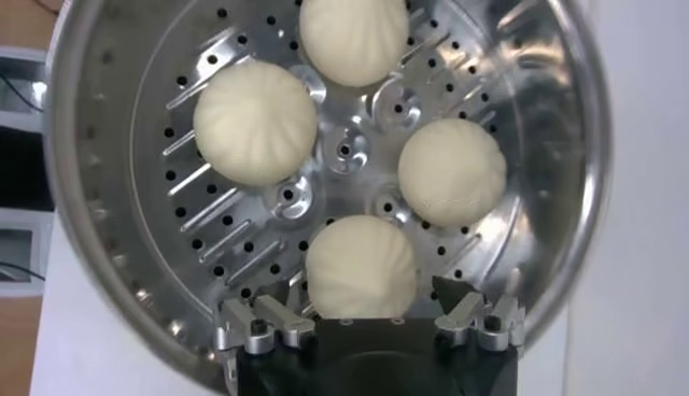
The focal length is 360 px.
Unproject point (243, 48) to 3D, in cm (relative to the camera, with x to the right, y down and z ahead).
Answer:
(-7.1, -10.6, 24.1)

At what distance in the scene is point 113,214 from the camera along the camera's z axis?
18.9 cm

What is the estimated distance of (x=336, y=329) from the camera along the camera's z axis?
0.157m

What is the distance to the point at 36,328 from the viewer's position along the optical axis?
3.183 feet

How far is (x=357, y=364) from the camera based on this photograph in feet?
0.440

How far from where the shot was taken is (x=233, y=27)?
9.47 inches

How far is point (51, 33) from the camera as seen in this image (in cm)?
101.2

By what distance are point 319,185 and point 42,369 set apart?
0.346 m

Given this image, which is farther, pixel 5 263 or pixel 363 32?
pixel 5 263

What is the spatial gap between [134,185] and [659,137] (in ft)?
1.858

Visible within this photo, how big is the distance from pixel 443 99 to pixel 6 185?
906 millimetres

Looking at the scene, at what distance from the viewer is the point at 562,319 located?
1.433 ft

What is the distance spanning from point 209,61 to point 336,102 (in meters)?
0.089

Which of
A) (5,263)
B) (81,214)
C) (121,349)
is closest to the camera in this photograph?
(81,214)

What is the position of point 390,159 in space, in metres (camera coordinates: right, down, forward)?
(0.031, -0.032, 0.257)

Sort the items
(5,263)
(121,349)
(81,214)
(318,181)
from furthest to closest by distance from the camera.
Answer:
1. (5,263)
2. (121,349)
3. (318,181)
4. (81,214)

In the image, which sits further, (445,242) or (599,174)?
(445,242)

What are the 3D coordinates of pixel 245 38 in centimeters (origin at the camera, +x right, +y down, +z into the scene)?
(-7.0, -11.4, 24.2)

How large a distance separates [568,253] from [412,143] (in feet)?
0.379

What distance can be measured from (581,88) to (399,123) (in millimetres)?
115

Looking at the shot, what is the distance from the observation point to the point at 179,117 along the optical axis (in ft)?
0.760

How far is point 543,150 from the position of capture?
0.797ft

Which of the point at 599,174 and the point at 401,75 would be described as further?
the point at 401,75
